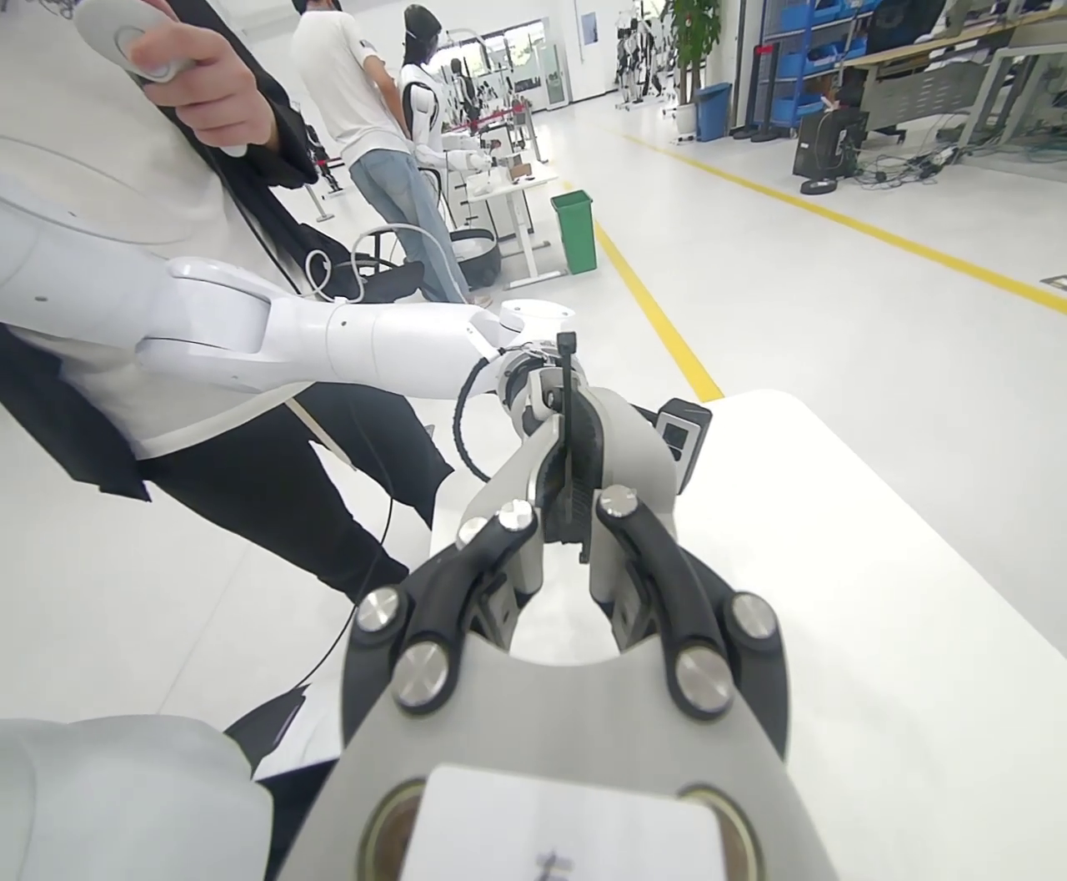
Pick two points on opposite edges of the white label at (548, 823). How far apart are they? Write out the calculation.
Real size ≈ 3.8 cm
Opposite edges: (416, 823), (717, 823)
Size in the image = 717 - 416 = 301 px
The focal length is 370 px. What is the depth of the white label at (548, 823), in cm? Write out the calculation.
Distance = focal length × real size / size in the image = 370 × 3.8 / 301 = 4.7 cm
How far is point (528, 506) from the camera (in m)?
0.096
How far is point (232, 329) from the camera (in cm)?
34.6
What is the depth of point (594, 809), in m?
0.049
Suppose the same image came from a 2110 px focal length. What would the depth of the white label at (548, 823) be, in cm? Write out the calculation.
Distance = focal length × real size / size in the image = 2110 × 3.8 / 301 = 26.6 cm
